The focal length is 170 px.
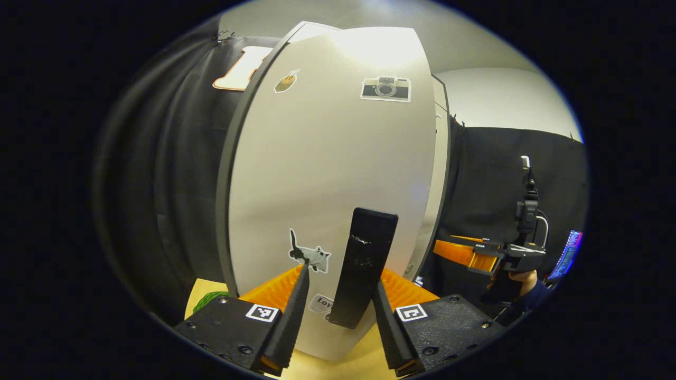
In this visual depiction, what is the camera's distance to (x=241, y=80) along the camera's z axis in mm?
407

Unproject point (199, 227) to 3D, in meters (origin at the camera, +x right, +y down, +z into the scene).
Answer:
(-0.483, 0.136, 0.431)

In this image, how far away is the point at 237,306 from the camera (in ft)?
0.19

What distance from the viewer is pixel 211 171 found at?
0.44m

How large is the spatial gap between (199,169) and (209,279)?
0.49 meters

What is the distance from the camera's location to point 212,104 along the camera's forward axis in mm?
384

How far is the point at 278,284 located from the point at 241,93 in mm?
644

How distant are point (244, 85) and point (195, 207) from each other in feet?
1.69

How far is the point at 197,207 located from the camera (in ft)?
1.39

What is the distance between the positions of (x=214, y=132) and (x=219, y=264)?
548mm

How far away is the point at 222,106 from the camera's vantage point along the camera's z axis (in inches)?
15.99

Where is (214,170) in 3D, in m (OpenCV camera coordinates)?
(-0.410, -0.083, 0.443)

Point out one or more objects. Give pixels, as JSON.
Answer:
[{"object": "black handle", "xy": [364, 267]}, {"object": "pale wooden desk", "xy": [338, 369]}, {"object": "cat", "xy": [309, 256]}]

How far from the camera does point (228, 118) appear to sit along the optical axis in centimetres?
42.9

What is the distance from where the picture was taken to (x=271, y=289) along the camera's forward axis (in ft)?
0.30
